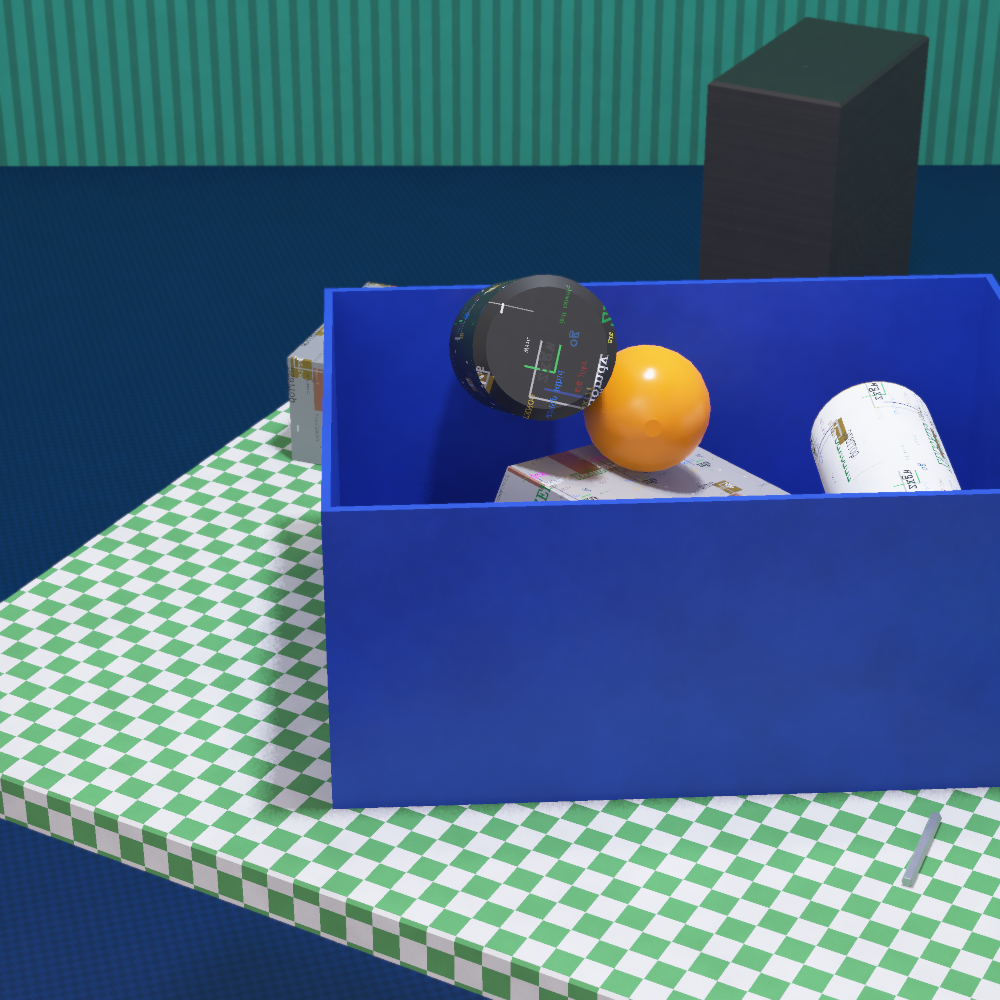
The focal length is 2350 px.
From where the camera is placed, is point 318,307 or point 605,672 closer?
point 605,672

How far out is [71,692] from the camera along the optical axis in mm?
1267

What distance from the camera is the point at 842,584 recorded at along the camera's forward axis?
1129 mm

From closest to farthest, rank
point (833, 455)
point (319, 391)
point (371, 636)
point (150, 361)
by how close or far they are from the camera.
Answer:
point (371, 636) < point (833, 455) < point (319, 391) < point (150, 361)

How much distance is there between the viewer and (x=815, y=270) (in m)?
2.760

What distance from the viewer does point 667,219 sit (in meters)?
3.942

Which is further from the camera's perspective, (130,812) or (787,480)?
(787,480)

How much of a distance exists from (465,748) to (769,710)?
15.2 centimetres

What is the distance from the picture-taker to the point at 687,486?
4.126 ft

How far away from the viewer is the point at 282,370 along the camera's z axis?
3.423 meters

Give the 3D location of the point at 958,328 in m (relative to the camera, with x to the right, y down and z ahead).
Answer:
(0.264, -0.099, 1.351)

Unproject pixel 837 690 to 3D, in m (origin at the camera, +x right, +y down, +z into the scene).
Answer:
(0.166, 0.094, 1.158)

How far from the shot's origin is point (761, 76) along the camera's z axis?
8.987ft

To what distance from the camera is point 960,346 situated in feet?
4.451

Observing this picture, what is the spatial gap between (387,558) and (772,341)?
0.340m

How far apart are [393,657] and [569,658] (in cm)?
8.5

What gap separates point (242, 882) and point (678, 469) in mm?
331

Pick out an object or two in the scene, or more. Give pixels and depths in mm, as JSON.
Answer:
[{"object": "jar", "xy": [534, 347], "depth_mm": 1168}]
